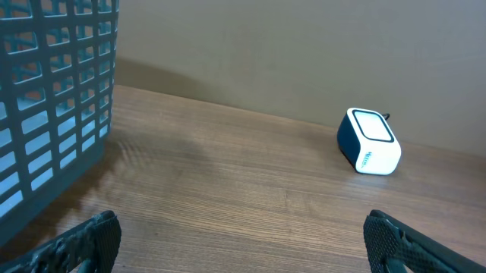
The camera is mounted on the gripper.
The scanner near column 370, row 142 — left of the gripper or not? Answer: no
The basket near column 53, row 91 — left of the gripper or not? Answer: yes
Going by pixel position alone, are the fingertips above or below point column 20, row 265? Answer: In the image, the fingertips are above point column 20, row 265.
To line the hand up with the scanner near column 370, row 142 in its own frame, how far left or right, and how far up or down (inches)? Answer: Shift 9.3 in to the right and 5.4 in down.
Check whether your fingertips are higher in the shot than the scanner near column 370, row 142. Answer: No.
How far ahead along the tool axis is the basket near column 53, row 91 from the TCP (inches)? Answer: Approximately 5.8 in.
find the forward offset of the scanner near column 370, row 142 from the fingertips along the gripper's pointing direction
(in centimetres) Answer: I'd say 33.6 cm.
